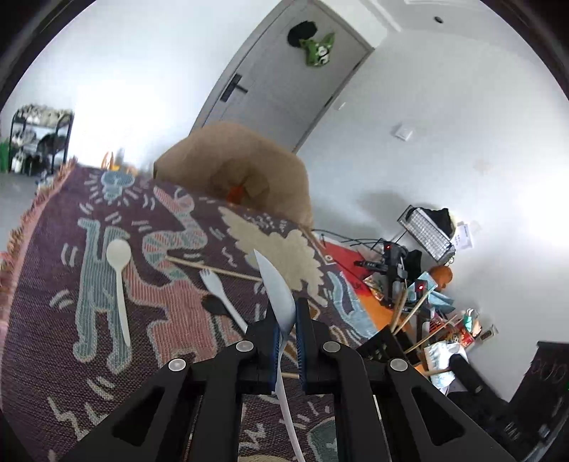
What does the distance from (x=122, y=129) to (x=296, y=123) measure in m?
1.35

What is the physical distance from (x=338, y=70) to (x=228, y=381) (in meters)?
1.96

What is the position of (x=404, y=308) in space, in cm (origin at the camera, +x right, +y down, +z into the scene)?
(32.3, 16.9, 52.3)

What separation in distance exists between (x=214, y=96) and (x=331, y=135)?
2.937 feet

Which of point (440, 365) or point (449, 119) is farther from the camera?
point (449, 119)

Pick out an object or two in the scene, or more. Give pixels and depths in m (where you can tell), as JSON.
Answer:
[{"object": "patterned cloth", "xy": [106, 355]}, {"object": "white plastic knife", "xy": [276, 283]}, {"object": "black spoon", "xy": [216, 306], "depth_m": 0.282}, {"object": "cluttered black rack", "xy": [402, 277], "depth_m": 0.594}, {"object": "wooden chopstick", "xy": [213, 269], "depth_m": 0.332}, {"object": "cream spoon", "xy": [118, 280], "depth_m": 0.209}]

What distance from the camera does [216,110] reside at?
4.180 feet

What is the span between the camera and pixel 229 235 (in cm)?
42.4

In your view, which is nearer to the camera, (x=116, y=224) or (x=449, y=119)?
(x=116, y=224)

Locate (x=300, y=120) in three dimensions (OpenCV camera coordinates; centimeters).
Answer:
(11.3, -102.3, 155.5)

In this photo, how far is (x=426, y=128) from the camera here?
855mm

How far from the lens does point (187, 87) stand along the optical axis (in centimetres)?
106.6

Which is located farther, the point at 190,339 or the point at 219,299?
the point at 219,299

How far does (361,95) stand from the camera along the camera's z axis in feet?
4.11

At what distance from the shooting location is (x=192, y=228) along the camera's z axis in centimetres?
37.4

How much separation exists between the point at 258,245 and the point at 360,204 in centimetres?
87.2

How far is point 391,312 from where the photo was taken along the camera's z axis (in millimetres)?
598

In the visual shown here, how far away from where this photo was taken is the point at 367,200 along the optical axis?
1119mm
